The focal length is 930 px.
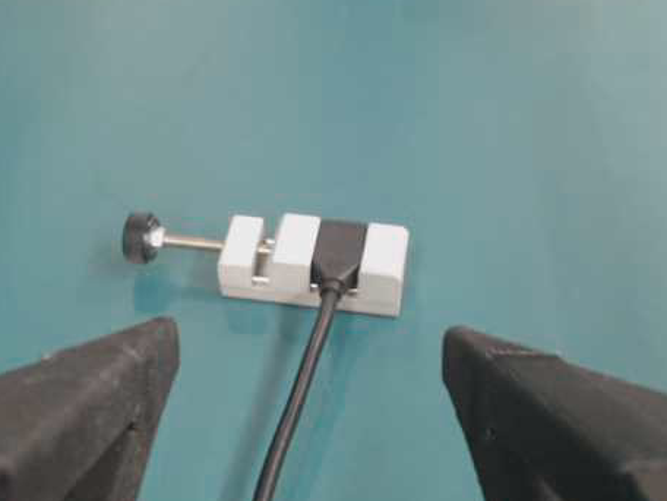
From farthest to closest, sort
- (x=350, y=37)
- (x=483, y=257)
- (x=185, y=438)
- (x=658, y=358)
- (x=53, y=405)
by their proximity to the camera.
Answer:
(x=350, y=37) → (x=483, y=257) → (x=658, y=358) → (x=185, y=438) → (x=53, y=405)

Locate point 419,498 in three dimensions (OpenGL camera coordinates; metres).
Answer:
(0.027, -0.078, -0.292)

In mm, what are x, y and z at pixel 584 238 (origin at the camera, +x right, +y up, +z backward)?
(99, 5, -373)

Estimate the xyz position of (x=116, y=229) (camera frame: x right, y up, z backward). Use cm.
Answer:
(-8.7, 0.9, -37.1)

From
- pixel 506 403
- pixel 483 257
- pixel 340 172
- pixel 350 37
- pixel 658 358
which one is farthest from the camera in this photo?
pixel 350 37

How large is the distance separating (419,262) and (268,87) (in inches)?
4.99

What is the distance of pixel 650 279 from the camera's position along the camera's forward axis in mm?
359

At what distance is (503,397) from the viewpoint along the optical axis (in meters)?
0.139

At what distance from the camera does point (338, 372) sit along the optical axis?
0.325 metres

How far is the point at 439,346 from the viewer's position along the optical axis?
1.095ft

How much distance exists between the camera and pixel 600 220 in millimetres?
380

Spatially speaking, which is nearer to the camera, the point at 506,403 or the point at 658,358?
the point at 506,403

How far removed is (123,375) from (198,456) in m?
0.181

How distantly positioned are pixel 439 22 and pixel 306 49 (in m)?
0.071

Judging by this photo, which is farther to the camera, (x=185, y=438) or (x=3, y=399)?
(x=185, y=438)

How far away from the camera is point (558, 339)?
33.7 centimetres

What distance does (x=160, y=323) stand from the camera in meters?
0.154

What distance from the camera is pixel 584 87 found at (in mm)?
441

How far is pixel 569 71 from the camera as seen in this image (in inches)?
17.71

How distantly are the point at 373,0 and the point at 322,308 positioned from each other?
0.750 feet

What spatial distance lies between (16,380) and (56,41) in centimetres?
37.6

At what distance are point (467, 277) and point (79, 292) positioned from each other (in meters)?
0.147

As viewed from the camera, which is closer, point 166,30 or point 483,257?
point 483,257
